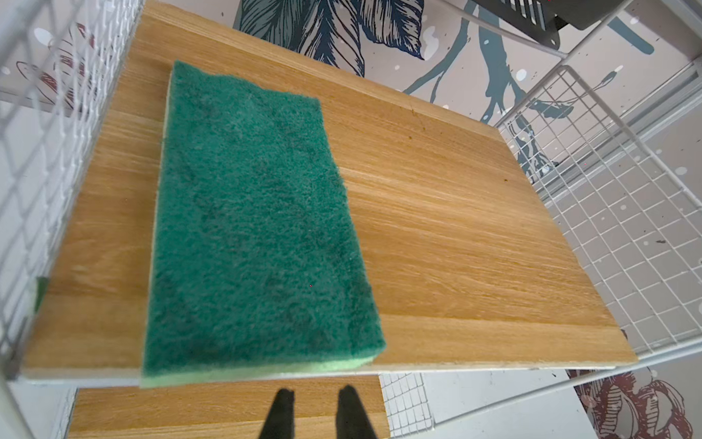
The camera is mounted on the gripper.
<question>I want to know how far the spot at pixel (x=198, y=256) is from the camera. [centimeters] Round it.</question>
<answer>About 10 centimeters.</answer>
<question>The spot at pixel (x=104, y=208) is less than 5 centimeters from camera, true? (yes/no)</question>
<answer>No</answer>
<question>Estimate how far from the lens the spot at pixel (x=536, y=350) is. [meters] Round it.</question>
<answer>Somewhere near 0.18 meters.</answer>
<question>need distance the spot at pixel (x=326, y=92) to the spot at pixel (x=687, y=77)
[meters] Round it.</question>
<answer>0.64 meters or so.</answer>
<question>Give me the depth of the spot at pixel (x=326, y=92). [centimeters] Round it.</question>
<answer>I'd say 22 centimeters.</answer>
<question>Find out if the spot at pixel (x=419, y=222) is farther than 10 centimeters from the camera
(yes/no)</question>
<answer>Yes</answer>
